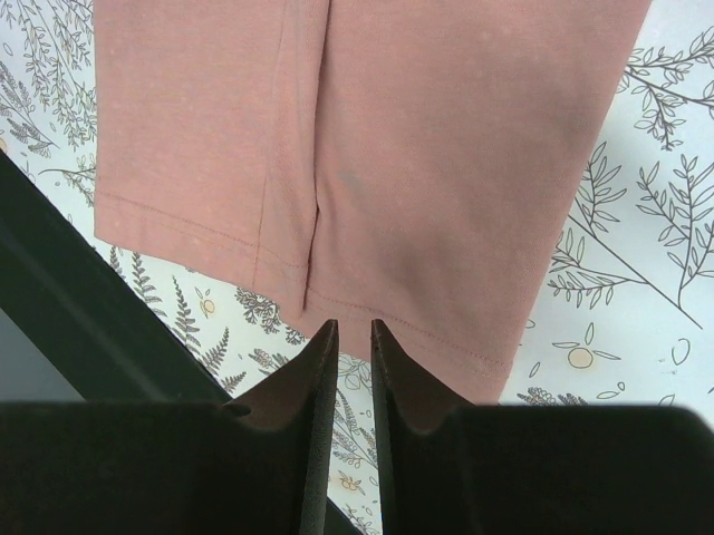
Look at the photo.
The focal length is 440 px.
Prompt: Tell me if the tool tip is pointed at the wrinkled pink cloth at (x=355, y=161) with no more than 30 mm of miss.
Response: yes

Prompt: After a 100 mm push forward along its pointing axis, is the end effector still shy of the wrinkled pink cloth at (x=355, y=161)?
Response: no

